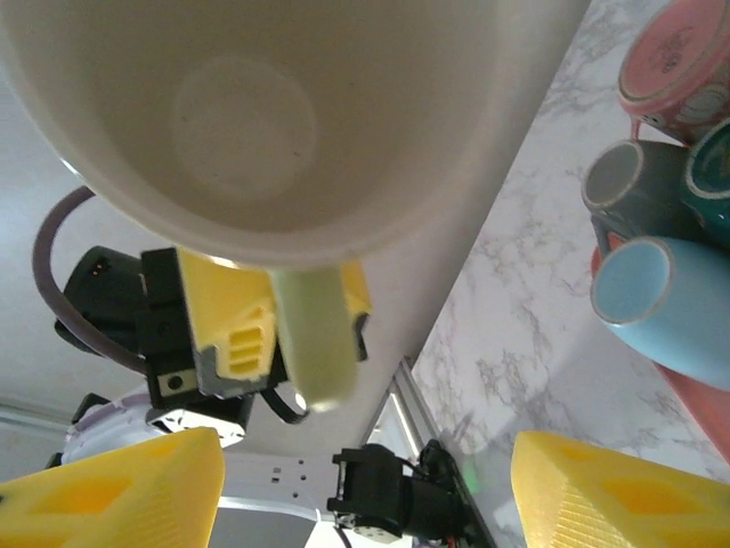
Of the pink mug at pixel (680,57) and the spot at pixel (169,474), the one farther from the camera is the pink mug at pixel (680,57).
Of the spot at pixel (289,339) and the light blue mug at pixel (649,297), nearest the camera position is the spot at pixel (289,339).
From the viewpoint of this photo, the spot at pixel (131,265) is 25.8 centimeters away.
